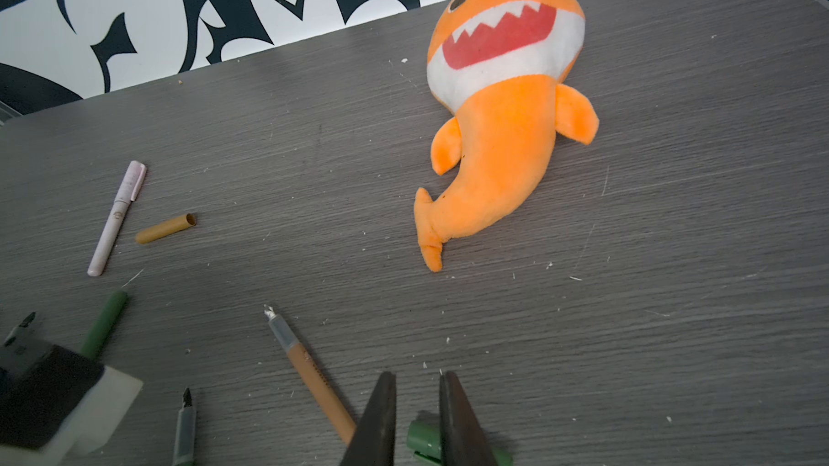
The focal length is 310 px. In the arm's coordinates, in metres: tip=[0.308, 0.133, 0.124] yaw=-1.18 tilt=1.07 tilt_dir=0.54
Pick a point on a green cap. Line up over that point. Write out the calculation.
Green cap: at (422, 442)
Where the gripper would land: (465, 406)
Gap right in the image ≈ -0.025 m
Gap up in the image ≈ -0.016 m
Image right, in the arm's axes = (cos(yaw), sin(yaw)) = (cos(-1.18), sin(-1.18)) = (0.381, -0.925)
Image up, in the arm's axes = (-sin(yaw), cos(yaw)) = (0.925, 0.381)
Move = gap right * image right + gap up * image up = -0.025 * (0.381, -0.925) + (-0.016) * (0.925, 0.381) = (-0.024, 0.017) m
New position = tip + move = (0.308, 0.133) + (-0.024, 0.017) = (0.284, 0.150) m
Distance to move = sqrt((-0.024)^2 + 0.017^2) = 0.029 m
Lined up to begin with (within 0.02 m)? 0.029 >= 0.02, so no
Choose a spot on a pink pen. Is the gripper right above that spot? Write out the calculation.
Pink pen: at (106, 236)
Where the gripper would land: (465, 406)
Gap right in the image ≈ -0.360 m
Gap up in the image ≈ 0.152 m
Image right, in the arm's axes = (cos(yaw), sin(yaw)) = (cos(-1.18), sin(-1.18)) = (0.381, -0.925)
Image up, in the arm's axes = (-sin(yaw), cos(yaw)) = (0.925, 0.381)
Move = gap right * image right + gap up * image up = -0.360 * (0.381, -0.925) + 0.152 * (0.925, 0.381) = (0.003, 0.391) m
New position = tip + move = (0.308, 0.133) + (0.003, 0.391) = (0.311, 0.524) m
Distance to move = sqrt(0.003^2 + 0.391^2) = 0.391 m
Lined up (within 0.02 m)? 0.391 >= 0.02, so no
